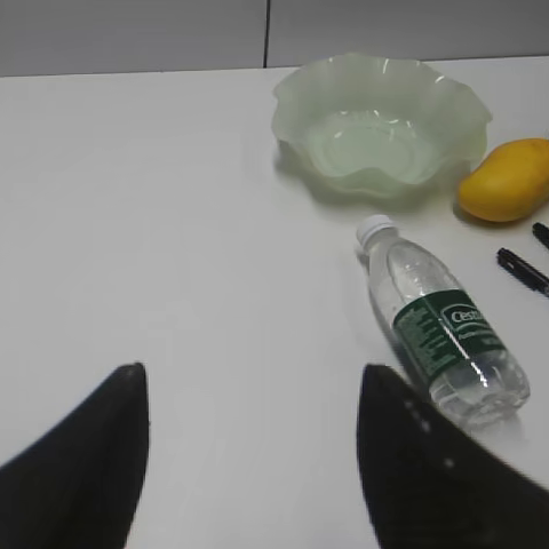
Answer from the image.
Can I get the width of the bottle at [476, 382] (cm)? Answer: Close to 5.6 cm.
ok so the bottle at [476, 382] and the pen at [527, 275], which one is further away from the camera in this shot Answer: The more distant is the pen.
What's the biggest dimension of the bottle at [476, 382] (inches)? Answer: I'd guess 7.1 in.
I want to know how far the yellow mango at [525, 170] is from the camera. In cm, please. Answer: Roughly 48.6 cm from the viewpoint.
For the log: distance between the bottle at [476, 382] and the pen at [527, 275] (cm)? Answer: I get 15.8 cm.
